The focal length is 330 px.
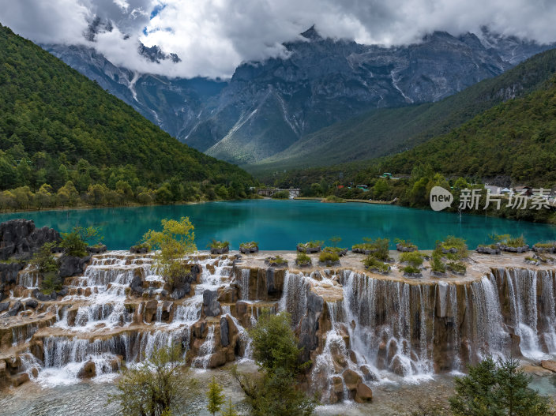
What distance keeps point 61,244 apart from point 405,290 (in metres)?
28.8

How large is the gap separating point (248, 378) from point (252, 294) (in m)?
9.95

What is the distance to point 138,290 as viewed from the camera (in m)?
26.5

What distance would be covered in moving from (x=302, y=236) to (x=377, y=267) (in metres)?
27.7

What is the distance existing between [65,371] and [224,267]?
12.6 m

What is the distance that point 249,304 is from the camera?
24.6m

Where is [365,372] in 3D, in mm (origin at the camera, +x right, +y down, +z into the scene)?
(5065, 9489, 19241)

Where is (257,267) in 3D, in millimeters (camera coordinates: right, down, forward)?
(-1589, 4833, 26892)

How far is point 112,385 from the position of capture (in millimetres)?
19444

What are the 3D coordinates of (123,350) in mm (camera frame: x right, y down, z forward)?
(-9978, 9261, 22100)

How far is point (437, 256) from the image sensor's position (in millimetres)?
25082

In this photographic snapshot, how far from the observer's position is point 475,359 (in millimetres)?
20769

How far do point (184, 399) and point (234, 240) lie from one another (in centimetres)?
3426

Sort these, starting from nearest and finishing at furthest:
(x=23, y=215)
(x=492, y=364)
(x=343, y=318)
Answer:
(x=492, y=364)
(x=343, y=318)
(x=23, y=215)

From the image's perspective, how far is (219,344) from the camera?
2186 cm

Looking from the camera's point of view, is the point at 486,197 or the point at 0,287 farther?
the point at 486,197

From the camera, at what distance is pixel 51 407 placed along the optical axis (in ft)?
57.3

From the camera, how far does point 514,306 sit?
23636 millimetres

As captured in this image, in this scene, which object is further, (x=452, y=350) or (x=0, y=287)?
(x=0, y=287)

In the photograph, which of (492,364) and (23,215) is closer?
(492,364)

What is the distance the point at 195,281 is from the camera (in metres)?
27.6

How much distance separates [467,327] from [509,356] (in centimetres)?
328

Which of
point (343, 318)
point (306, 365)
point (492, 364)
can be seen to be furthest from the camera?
point (343, 318)
